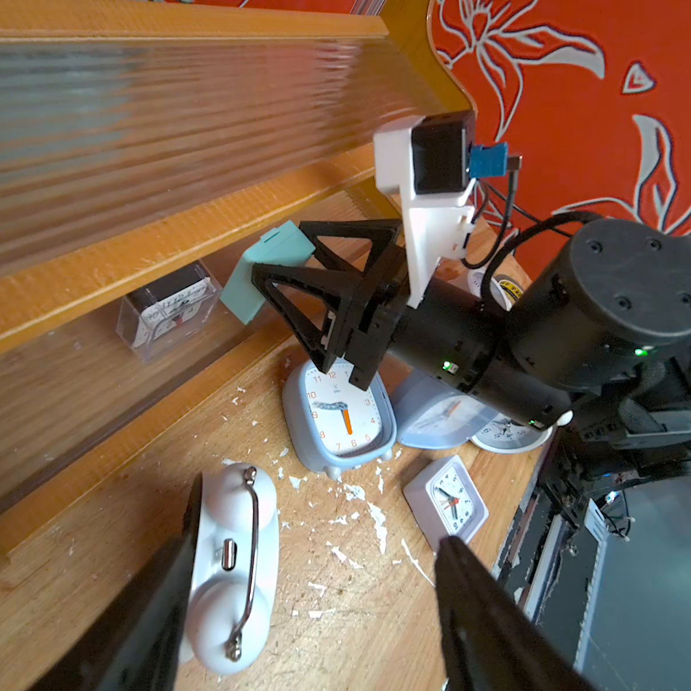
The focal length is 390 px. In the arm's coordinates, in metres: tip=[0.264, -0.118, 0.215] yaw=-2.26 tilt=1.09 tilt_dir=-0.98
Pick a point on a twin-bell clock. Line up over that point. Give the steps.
Twin-bell clock: pixel (234, 569)
Where the gripper would land: (159, 575)
Error right in the picture ≈ 0.020 m
Error up in the picture ≈ 0.001 m
Picture right, in the arm's axes = (cos(yaw), sin(yaw)) = (cos(-2.26), sin(-2.26)) = (-0.636, -0.772)
Picture up, in the arm's axes = (-sin(yaw), cos(yaw)) = (0.772, -0.636)
Move = error right × picture right + error up × picture up = 0.020 × (-0.636, -0.772) + 0.001 × (0.772, -0.636) = (-0.012, -0.016) m
New position = tip + move = (0.264, -0.118) + (-0.012, -0.016) = (0.252, -0.134) m
Distance to move = √((-0.012)² + (-0.016)²) = 0.02000 m
Lined up already (within 0.02 m)? 0.02000 ≥ 0.02, so no
